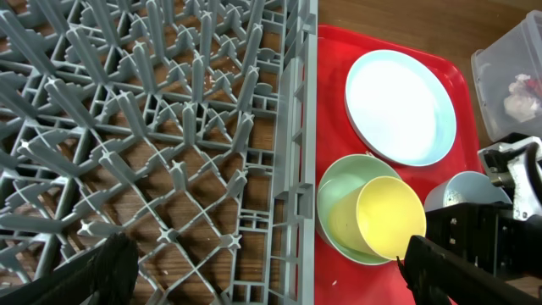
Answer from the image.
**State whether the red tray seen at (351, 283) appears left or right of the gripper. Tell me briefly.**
My answer: right.

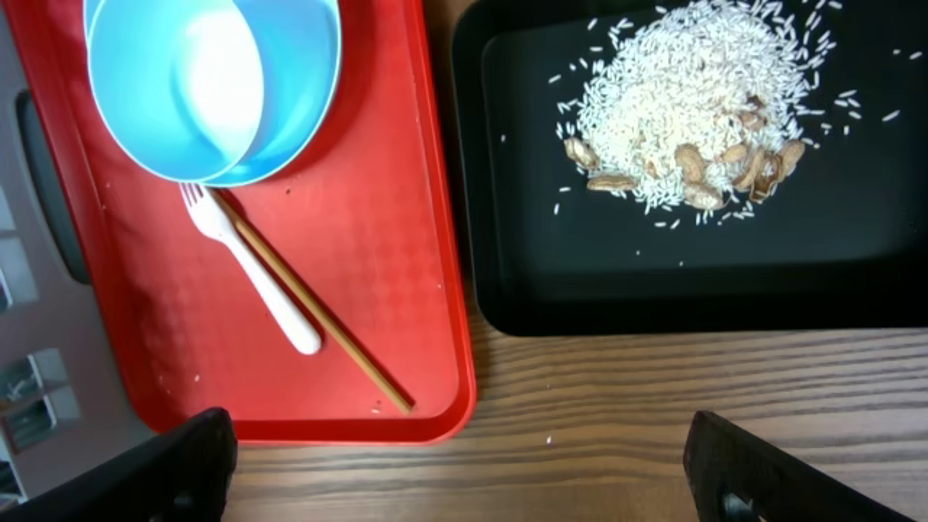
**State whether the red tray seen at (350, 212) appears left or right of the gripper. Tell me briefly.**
My answer: left.

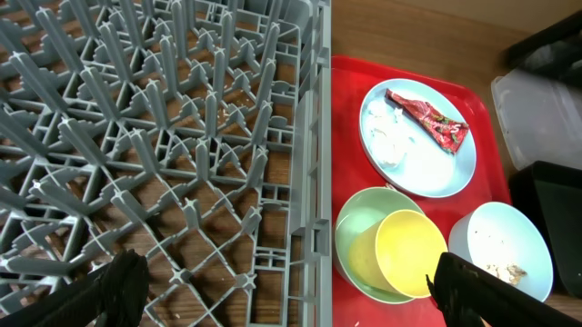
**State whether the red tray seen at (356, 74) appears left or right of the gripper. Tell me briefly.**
My answer: right.

